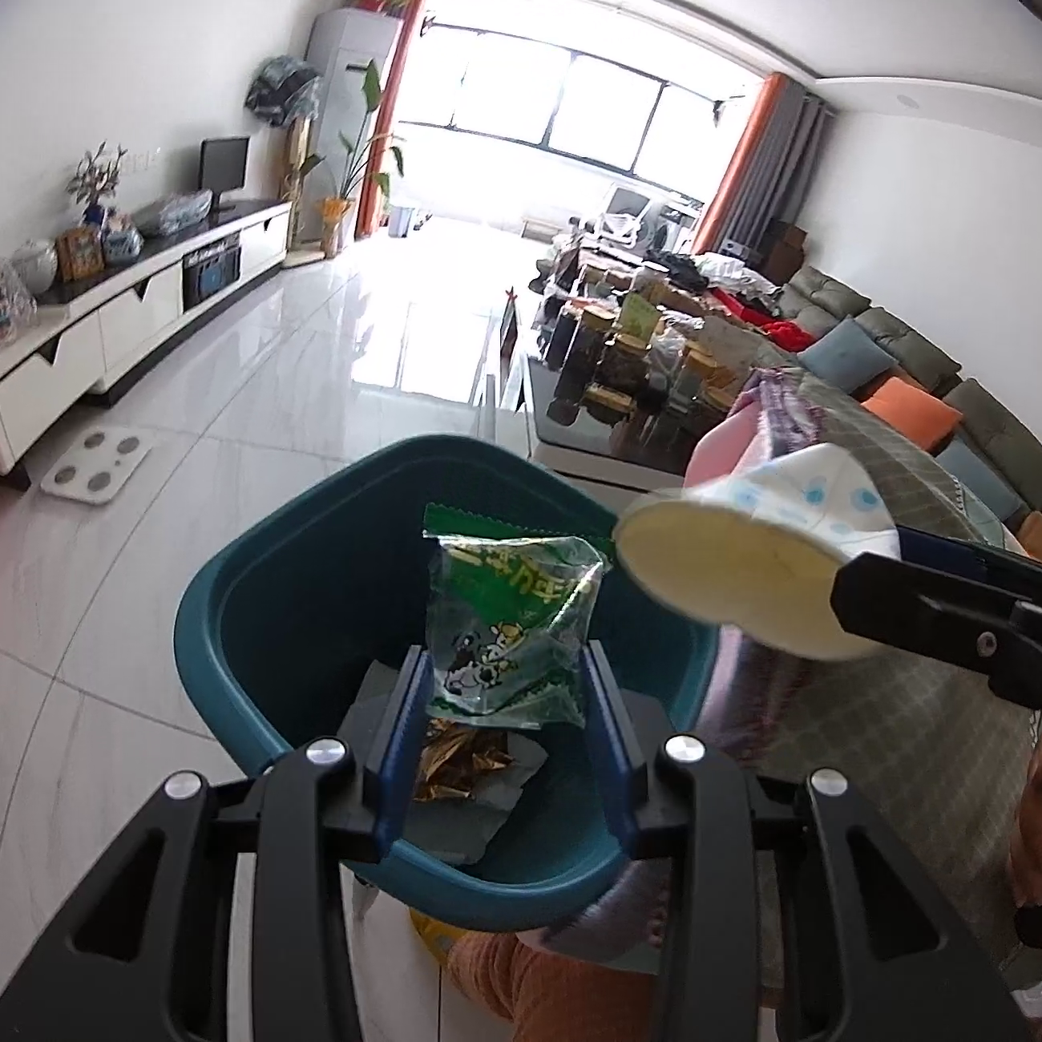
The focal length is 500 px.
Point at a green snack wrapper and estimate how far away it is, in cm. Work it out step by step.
Location: (506, 626)
Edge pixels: (510, 728), (516, 537)
Size in pixels = sqrt((516 - 510)^2 + (728 - 537)^2) = 191 px
Actual size: about 5.1 cm
Distance from the camera = focal length * actual size / size in pixels = 500 * 5.1 / 191 = 13.4 cm
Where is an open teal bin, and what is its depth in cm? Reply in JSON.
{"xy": [241, 561], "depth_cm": 18.4}
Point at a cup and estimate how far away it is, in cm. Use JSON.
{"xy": [747, 561], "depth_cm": 10.7}
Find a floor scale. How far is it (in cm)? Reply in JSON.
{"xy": [98, 474], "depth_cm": 96.5}
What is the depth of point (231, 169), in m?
1.60
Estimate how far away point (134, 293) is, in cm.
107.7
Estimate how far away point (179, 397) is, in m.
1.28
